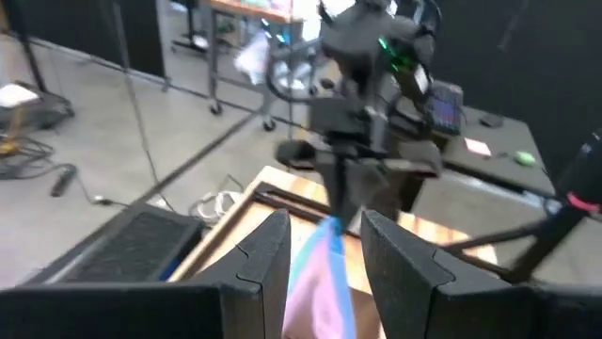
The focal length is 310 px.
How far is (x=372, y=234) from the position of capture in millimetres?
92

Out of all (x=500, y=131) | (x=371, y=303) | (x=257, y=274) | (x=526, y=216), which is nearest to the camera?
(x=257, y=274)

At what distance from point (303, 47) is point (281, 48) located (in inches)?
17.73

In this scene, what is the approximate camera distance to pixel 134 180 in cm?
205.8

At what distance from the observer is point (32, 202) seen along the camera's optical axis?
69.66 inches

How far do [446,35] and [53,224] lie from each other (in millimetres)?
2738

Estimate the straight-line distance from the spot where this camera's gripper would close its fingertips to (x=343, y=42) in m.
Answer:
0.238

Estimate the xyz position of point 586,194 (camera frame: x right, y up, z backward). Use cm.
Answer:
(56.2, -4.4, -59.9)

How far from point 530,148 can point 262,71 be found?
2077 millimetres

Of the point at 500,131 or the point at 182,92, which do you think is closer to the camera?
the point at 500,131

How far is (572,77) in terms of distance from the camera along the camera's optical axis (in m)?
2.003

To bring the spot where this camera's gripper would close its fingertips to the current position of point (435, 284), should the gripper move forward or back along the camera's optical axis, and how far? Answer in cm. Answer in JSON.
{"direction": "back", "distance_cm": 5.0}

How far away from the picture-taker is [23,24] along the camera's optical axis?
231.0 cm

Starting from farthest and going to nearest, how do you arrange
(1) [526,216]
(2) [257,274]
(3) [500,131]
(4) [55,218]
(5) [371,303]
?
(1) [526,216] → (4) [55,218] → (3) [500,131] → (5) [371,303] → (2) [257,274]

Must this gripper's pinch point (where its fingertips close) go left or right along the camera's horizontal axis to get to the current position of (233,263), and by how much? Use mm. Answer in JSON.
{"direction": "left", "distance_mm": 25}

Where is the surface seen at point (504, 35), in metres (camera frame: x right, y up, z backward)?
(1.345, 0.917, -2.014)

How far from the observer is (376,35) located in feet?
0.958

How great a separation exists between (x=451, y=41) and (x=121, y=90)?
306.8cm

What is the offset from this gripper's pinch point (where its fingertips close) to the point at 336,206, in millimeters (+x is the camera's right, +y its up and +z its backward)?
(24, -17, -213)

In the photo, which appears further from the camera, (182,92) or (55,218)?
(182,92)

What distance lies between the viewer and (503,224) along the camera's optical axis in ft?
7.151

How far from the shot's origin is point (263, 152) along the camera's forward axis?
8.441 feet

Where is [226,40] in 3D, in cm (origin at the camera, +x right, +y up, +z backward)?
(-85.4, 145.2, -335.1)

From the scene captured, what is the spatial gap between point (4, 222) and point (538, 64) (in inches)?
133.12

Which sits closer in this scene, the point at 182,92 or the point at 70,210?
the point at 70,210

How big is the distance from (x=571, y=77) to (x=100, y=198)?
315.1cm

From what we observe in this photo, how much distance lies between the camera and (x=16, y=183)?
1.880m
